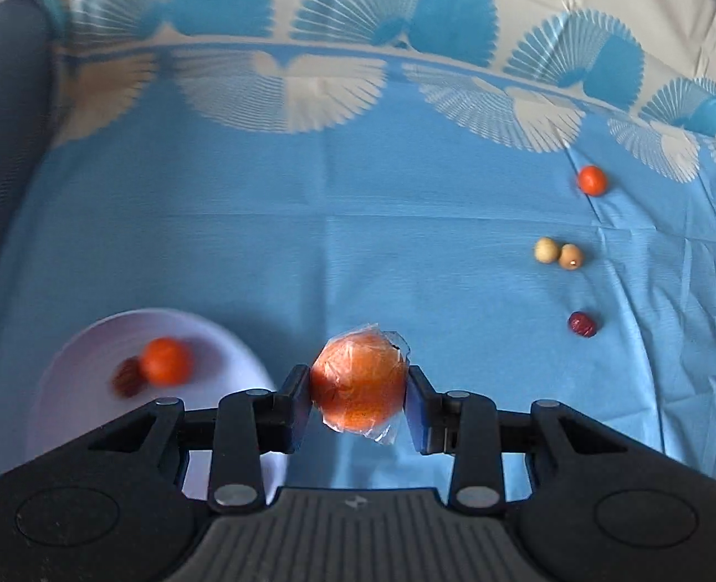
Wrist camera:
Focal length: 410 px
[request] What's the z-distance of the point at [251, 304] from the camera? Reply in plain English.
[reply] Looks like 324 mm.
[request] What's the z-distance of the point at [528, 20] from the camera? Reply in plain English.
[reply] Looks like 433 mm.
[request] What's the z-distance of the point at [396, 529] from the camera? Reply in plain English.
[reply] Looks like 55 mm.
